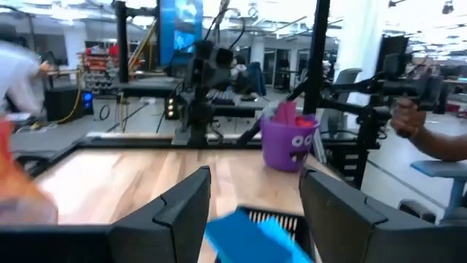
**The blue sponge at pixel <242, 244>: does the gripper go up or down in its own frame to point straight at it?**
down

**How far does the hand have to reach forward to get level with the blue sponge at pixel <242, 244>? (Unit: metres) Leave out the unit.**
0.111

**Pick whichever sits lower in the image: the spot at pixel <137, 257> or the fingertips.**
the spot at pixel <137, 257>

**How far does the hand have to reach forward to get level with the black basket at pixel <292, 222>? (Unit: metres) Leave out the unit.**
0.191

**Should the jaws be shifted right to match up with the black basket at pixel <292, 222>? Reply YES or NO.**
YES

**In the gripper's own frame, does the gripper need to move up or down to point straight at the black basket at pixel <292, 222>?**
down

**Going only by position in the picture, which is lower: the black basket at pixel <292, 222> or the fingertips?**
the black basket at pixel <292, 222>

